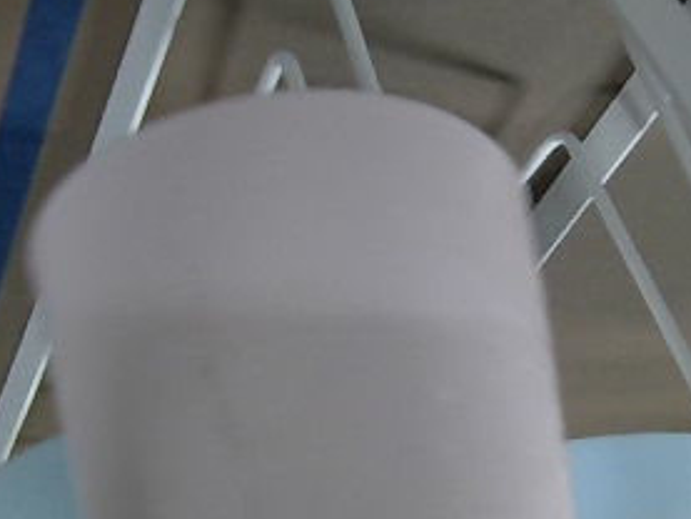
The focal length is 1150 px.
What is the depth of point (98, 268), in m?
0.139
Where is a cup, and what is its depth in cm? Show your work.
Position in the image: (290, 290)
Edge pixels: (84, 510), (561, 425)
Span in the image = √((561 - 84)² + (510 - 425)²) = 485 px
Physical span ≈ 6.0 cm
Distance from the camera = focal length · physical span / span in the image = 1150 · 6.0 / 485 = 14.2 cm
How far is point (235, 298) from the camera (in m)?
0.130
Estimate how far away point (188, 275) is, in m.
0.132
